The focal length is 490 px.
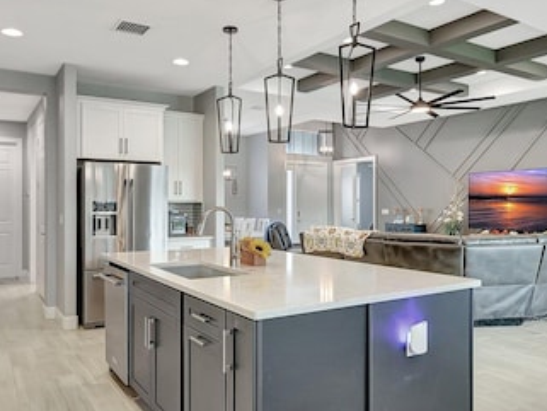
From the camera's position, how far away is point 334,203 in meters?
11.7

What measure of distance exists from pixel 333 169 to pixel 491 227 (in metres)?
4.34

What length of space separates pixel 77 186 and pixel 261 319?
3.99 m

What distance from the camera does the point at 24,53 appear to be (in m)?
4.66

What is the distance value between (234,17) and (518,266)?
352 cm

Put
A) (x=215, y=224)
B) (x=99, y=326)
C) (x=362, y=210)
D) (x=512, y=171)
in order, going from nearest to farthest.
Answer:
(x=99, y=326) → (x=215, y=224) → (x=512, y=171) → (x=362, y=210)

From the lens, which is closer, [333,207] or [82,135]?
[82,135]

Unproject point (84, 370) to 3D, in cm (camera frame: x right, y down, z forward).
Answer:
(-144, 126, 369)

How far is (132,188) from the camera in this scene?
5.27m

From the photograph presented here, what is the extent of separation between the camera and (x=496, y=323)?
197 inches

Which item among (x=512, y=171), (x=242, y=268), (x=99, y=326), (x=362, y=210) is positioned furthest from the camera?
(x=362, y=210)

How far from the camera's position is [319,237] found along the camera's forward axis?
20.4ft

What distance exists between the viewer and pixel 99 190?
5.13 m

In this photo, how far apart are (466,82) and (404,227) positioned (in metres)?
2.76

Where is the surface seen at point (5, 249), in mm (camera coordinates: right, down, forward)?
(-4502, 747, 8149)

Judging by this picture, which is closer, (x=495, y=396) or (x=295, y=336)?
(x=295, y=336)

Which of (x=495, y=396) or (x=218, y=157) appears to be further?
(x=218, y=157)

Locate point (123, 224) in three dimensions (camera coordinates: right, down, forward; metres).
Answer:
(-1.60, 0.20, 5.22)

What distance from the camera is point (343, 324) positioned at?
2.03 metres

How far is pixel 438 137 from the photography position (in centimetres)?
927

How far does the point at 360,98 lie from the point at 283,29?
336cm

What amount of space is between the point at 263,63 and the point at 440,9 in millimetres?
1761

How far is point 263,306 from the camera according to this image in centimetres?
183
